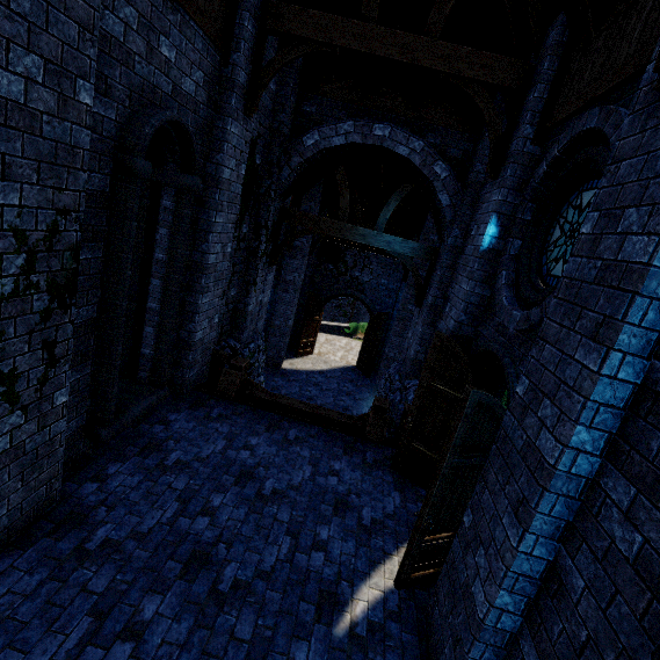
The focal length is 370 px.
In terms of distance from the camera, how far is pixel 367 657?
146 inches

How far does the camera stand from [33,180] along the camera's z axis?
119 inches

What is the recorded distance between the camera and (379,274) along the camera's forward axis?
18.6m

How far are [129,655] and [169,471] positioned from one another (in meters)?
2.32

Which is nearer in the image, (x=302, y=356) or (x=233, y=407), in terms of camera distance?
(x=233, y=407)

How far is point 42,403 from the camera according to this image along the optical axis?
12.5 ft

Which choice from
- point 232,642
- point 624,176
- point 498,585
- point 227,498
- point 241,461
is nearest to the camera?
point 624,176

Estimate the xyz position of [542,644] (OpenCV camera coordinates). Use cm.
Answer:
(153, 226, 268)

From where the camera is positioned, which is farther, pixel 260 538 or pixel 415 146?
pixel 415 146

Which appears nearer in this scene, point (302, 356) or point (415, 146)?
point (415, 146)

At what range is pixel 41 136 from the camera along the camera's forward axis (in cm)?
298

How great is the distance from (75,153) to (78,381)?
2698 millimetres

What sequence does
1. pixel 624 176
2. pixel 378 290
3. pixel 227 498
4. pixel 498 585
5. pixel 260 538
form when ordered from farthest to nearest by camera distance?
pixel 378 290, pixel 227 498, pixel 260 538, pixel 498 585, pixel 624 176

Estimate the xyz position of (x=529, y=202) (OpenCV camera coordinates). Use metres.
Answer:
(2.88, -1.85, 5.23)

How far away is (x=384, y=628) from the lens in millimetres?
4013

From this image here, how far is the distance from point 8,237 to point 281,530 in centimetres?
428

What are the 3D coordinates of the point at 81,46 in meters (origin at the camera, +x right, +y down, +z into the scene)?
(-2.06, -2.36, 3.09)

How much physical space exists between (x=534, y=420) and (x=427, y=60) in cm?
569

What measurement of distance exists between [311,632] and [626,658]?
2819 millimetres

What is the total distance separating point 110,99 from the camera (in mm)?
3886

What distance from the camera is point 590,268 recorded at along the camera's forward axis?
9.10ft

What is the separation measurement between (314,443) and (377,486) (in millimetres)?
1383

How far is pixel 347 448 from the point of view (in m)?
7.03
